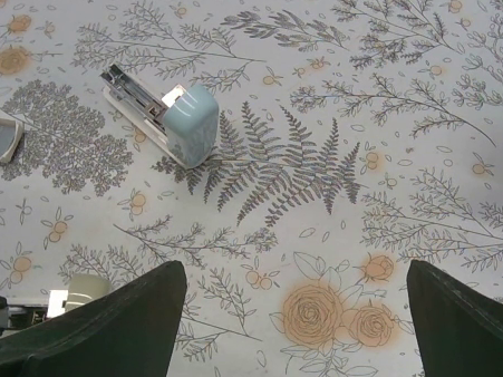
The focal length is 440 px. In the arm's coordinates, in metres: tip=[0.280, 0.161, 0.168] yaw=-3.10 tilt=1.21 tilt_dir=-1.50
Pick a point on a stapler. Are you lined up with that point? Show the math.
Stapler: pixel (181, 121)
Where the gripper would land if it went straight down: (310, 320)
Error right in the image ≈ -0.062 m
Error up in the image ≈ 0.087 m
Image right, in the arm's axes = (cos(yaw), sin(yaw)) = (cos(-3.10), sin(-3.10)) = (-0.999, -0.042)
Image up, in the arm's axes = (-sin(yaw), cos(yaw)) = (0.042, -0.999)
Move = error right * image right + error up * image up = -0.062 * (-0.999, -0.042) + 0.087 * (0.042, -0.999) = (0.066, -0.084) m
Target = tip + move = (0.280, 0.161) + (0.066, -0.084) = (0.346, 0.077) m
Distance to move = sqrt(0.066^2 + (-0.084)^2) = 0.107 m
Lined up (within 0.02 m)? 0.107 >= 0.02, so no
